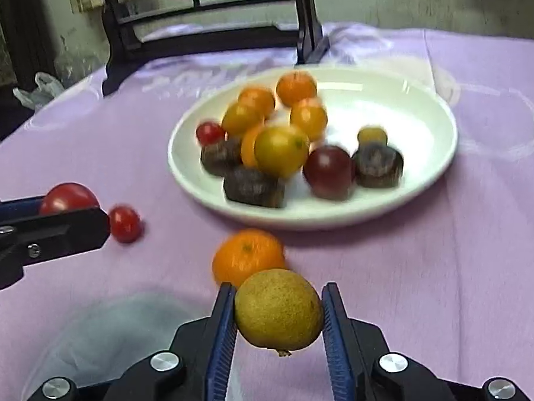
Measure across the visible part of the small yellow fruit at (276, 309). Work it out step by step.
Real size ≈ 2.7 cm
Opposite edges: (263, 270), (291, 351)
Size in pixels = √((291 - 263)² + (351 - 270)²) = 86 px
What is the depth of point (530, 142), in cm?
28.6
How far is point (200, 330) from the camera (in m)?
0.091
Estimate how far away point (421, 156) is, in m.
0.290
